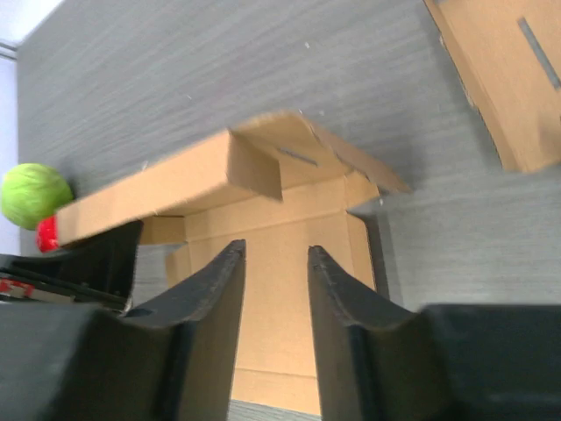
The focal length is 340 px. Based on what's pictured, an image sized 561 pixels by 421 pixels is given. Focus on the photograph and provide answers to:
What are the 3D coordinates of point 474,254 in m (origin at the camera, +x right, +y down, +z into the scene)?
(0.123, 0.028, 0.217)

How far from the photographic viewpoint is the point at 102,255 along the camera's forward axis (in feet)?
0.939

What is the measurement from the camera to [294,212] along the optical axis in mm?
294

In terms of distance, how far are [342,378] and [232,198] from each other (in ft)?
0.846

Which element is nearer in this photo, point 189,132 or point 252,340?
point 252,340

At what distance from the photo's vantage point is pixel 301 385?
0.285 m

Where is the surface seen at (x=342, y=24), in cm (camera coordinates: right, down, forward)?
(4.8, -14.7, 27.1)

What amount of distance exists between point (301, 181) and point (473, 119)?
0.127 m

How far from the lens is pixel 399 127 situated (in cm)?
24.5

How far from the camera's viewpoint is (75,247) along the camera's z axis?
0.881 feet

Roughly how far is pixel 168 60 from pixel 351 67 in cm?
23.4

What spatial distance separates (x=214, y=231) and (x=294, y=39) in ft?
0.642

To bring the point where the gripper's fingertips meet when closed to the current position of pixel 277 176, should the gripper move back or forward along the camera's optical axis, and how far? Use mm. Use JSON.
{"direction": "forward", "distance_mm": 57}

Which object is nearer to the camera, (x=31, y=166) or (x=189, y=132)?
(x=189, y=132)

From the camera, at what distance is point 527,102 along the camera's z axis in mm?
201

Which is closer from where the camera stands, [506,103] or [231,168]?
[231,168]

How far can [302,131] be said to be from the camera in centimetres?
16.9

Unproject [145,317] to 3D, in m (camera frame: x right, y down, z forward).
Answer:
(-0.028, 0.022, 0.070)

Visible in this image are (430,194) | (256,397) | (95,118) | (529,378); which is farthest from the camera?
(95,118)

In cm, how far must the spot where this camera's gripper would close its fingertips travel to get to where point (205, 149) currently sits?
6.7

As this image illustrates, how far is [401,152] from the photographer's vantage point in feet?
0.800

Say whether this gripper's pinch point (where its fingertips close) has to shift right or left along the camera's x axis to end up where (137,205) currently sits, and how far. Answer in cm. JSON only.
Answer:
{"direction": "left", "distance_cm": 8.2}

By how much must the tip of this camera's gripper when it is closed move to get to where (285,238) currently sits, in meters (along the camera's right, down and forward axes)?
(0.006, 0.006, 0.150)

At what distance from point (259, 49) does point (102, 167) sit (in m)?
0.290

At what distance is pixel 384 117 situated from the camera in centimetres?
25.1

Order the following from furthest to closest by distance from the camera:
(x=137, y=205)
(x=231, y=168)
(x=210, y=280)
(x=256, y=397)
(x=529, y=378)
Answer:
(x=256, y=397)
(x=137, y=205)
(x=231, y=168)
(x=210, y=280)
(x=529, y=378)

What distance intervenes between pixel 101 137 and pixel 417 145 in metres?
0.427
